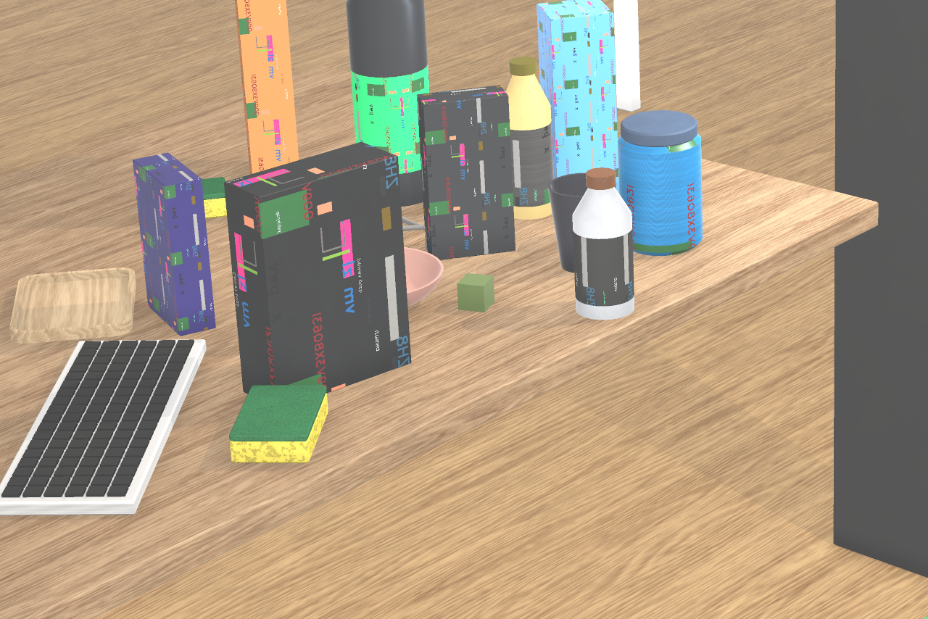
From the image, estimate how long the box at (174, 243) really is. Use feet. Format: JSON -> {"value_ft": 0.6}
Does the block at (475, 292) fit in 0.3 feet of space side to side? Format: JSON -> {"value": true}
